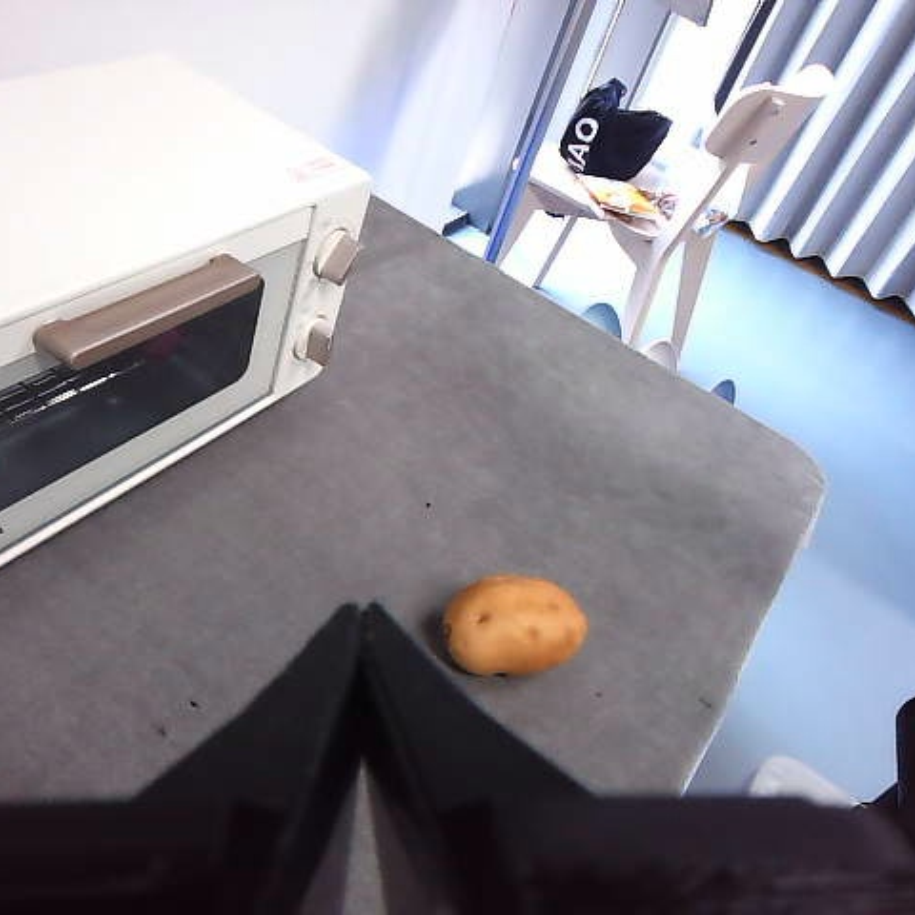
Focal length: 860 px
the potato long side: 9.2 centimeters
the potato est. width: 6.1 centimeters
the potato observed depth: 53.6 centimeters
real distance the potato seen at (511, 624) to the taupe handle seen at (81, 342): 30.3 centimeters
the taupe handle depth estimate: 41.3 centimeters
